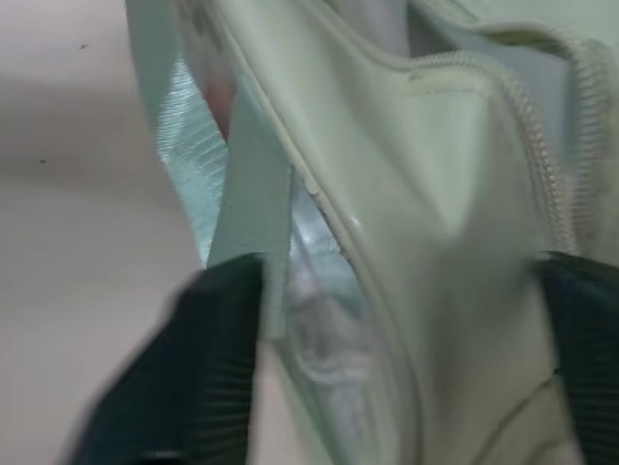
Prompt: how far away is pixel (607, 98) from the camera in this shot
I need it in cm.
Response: 9.4

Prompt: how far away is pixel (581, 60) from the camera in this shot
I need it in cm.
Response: 9.4

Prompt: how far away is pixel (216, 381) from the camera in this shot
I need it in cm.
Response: 7.3

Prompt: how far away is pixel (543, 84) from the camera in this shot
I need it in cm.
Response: 9.7

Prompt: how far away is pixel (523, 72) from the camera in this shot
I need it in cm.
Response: 9.8

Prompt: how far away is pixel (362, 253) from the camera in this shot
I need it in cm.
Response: 8.4

